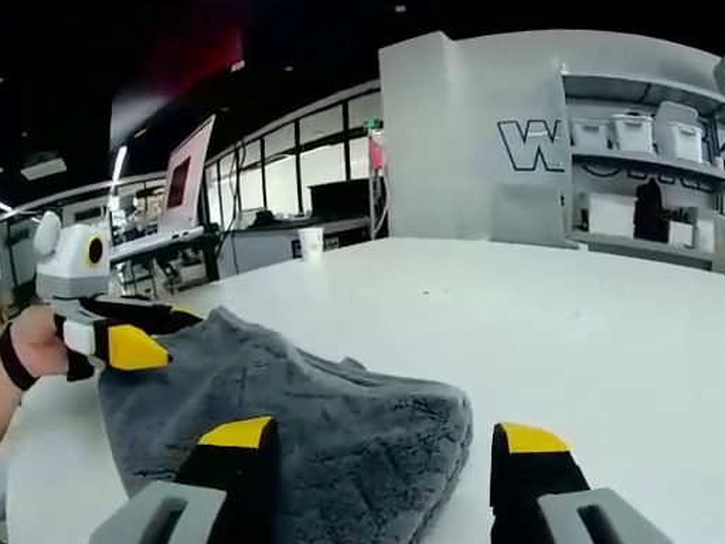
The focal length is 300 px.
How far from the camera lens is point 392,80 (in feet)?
8.142

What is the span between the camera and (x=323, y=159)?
4.134 meters

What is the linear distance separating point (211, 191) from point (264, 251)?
11.791 ft

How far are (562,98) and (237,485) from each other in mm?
2213

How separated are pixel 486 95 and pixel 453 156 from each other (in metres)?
0.733

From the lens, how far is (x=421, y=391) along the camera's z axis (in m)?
0.132

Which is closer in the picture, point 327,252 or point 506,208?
point 327,252

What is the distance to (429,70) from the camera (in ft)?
7.363

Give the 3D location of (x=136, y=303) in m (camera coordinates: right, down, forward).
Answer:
(-0.220, 0.027, 0.228)

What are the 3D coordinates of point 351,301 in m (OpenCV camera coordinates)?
(-0.016, 0.044, 0.452)

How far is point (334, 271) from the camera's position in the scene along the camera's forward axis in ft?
2.177

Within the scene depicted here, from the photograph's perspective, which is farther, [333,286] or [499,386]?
[333,286]

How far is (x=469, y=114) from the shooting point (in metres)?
2.334

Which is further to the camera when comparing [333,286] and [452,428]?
[333,286]

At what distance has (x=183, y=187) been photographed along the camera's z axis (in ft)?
2.011

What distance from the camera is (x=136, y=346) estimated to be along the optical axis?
0.145 m

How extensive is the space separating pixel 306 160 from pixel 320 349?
452.0 centimetres

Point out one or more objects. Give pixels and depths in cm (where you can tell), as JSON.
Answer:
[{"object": "towel", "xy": [289, 403]}, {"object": "shelves", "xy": [646, 162]}, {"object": "cup", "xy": [313, 241], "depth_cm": 79.6}]
